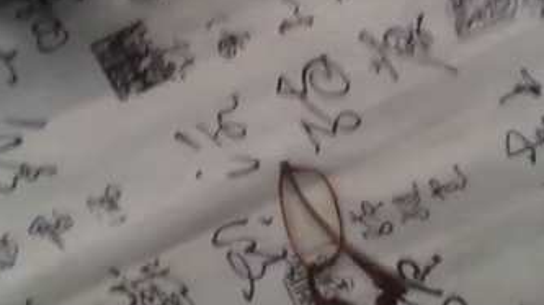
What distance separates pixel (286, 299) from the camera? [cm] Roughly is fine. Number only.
36
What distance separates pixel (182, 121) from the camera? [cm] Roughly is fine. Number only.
35
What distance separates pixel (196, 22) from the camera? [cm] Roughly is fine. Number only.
35
